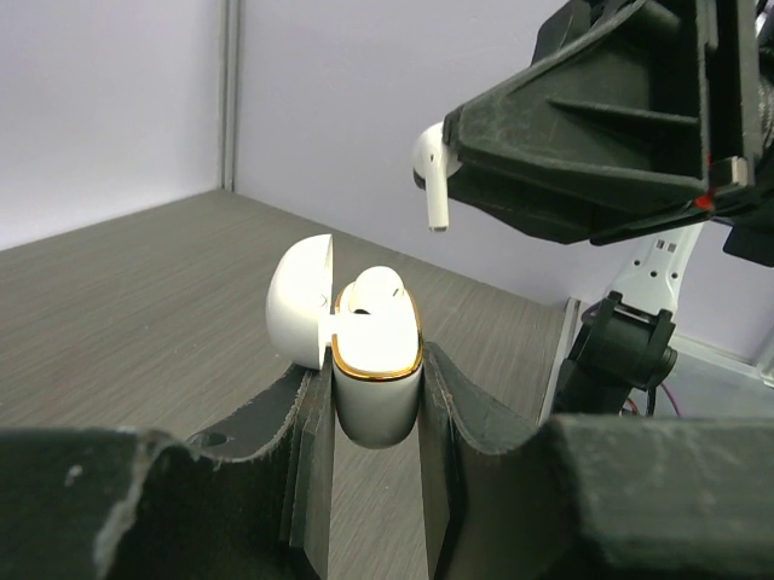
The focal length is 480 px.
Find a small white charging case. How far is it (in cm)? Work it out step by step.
Position in the image: (375, 344)
Endpoints: (287, 252), (417, 411)
Size in pixels = √((417 - 287)² + (411 - 252)²) = 205 px
Actual size ≈ 5.1 cm
Depth = focal length · actual size / size in pixels = 480 · 5.1 / 205 = 11.9 cm
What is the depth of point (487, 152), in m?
0.128
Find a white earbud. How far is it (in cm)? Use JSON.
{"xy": [437, 163], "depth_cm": 13.0}
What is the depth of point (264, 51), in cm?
85.8
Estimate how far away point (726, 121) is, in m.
0.153
